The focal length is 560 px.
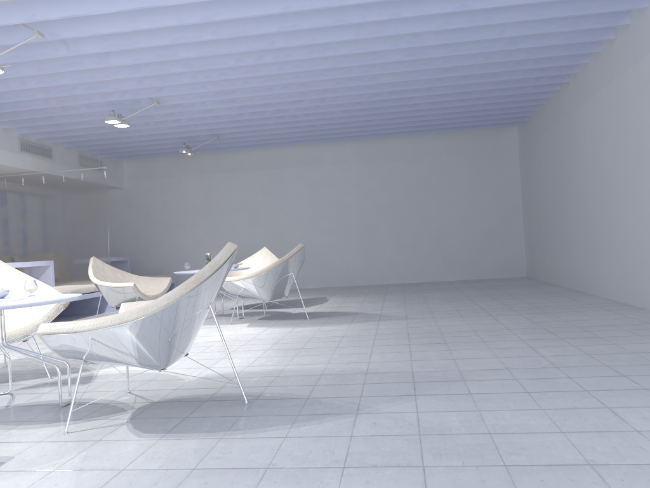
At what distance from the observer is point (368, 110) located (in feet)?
24.8

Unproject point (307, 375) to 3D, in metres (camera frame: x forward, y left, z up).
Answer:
(3.12, 0.10, -0.73)

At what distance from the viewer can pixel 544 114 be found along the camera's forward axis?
25.4 feet

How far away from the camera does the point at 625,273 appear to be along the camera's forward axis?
528 cm

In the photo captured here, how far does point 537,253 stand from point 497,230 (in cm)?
102

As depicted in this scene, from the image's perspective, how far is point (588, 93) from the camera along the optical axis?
236 inches

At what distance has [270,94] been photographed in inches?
249

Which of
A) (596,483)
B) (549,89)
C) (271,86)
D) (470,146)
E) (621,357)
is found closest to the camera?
(596,483)

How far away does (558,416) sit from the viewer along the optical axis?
7.11 feet

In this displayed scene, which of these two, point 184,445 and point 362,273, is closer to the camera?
point 184,445

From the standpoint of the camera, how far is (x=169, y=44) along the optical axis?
184 inches

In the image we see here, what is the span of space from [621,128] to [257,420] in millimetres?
4501

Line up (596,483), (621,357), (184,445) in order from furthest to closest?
(621,357), (184,445), (596,483)

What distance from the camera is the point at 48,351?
4548 millimetres

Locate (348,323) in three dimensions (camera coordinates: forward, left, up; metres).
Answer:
(5.09, -0.22, -0.72)

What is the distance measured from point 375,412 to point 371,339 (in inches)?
71.5

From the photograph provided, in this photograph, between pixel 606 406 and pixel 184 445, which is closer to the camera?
pixel 184 445

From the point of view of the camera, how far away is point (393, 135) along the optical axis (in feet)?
30.4

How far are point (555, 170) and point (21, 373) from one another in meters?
6.45

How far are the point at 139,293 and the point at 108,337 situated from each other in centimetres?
362

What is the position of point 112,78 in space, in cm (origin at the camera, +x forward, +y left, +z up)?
(544, 205, 160)

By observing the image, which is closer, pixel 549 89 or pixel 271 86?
pixel 271 86

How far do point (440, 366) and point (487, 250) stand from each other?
6.72 meters
